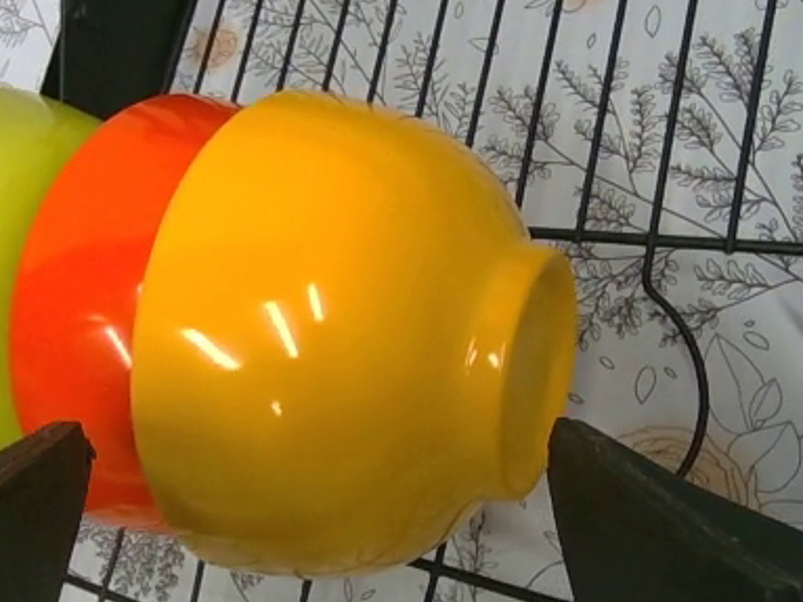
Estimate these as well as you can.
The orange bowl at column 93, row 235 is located 6.0cm from the end effector's fingertips.
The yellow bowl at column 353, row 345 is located 2.1cm from the end effector's fingertips.
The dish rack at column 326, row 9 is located 20.2cm from the end effector's fingertips.
